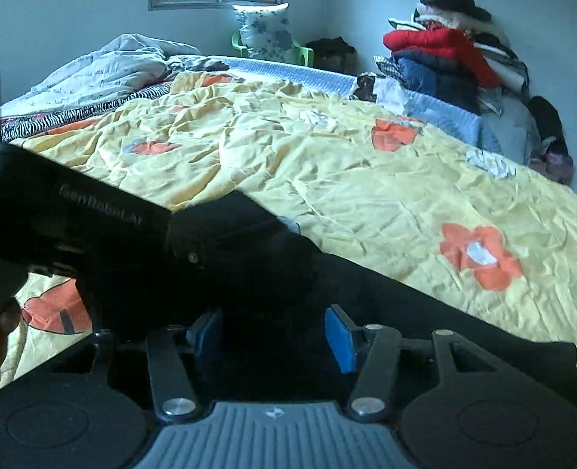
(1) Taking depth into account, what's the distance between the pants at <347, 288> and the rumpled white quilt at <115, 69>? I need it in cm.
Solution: approx 102.5 cm
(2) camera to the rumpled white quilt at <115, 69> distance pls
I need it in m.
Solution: Somewhere near 0.823 m.
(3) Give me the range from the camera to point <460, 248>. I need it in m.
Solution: Roughly 0.269 m from the viewpoint.
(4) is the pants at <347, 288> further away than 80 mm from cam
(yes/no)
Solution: yes
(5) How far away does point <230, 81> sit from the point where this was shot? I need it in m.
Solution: About 0.775 m from the camera.
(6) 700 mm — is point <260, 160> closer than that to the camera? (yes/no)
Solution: yes
